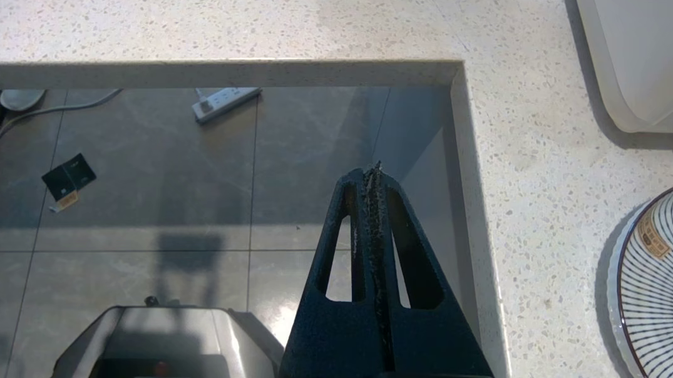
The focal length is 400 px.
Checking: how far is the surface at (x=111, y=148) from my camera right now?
120.8cm

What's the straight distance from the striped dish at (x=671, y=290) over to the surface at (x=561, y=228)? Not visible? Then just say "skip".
7.0cm

